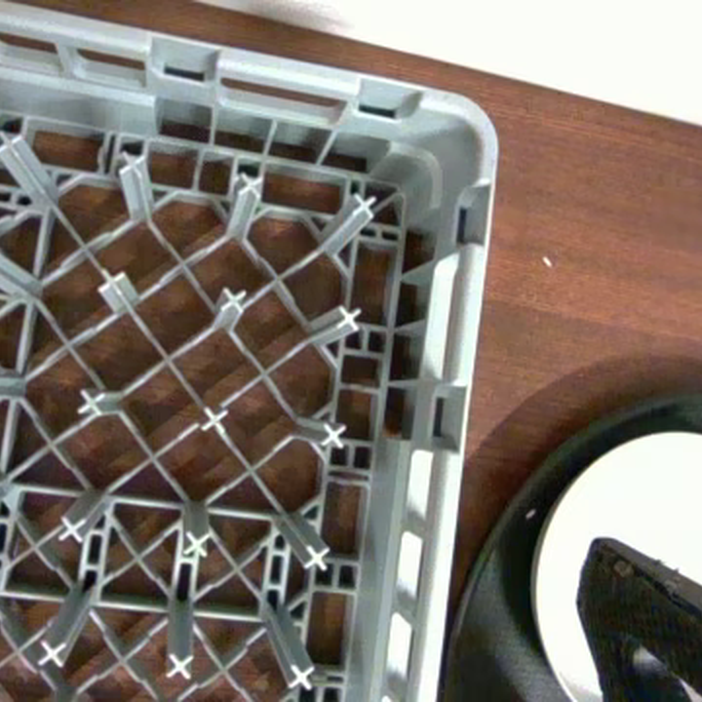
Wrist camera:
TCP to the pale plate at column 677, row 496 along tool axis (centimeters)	24
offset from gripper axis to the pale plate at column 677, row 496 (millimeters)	250 right, 182 down
